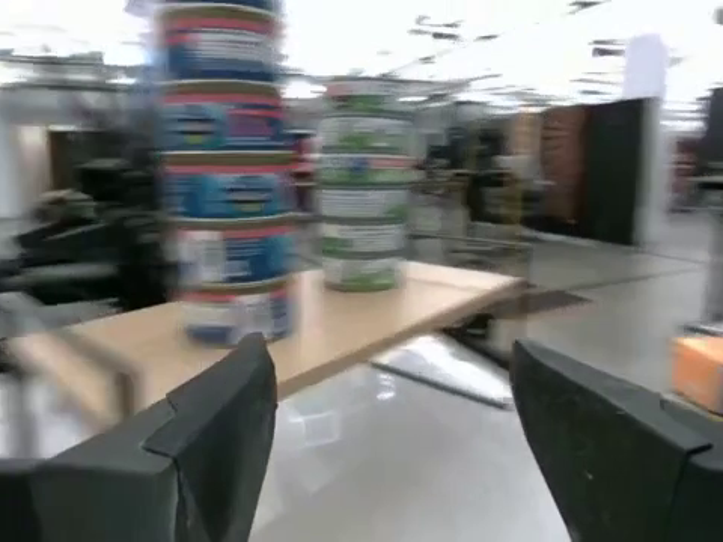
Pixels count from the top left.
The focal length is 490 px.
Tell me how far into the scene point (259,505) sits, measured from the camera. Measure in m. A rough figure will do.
It's about 0.41 m away.
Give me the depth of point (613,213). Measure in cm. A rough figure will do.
Approximately 519 cm.
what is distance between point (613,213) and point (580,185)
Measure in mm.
Roughly 448 mm.
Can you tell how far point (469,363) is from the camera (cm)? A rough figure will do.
The camera is 67 cm from point (469,363).
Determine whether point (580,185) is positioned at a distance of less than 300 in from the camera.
yep
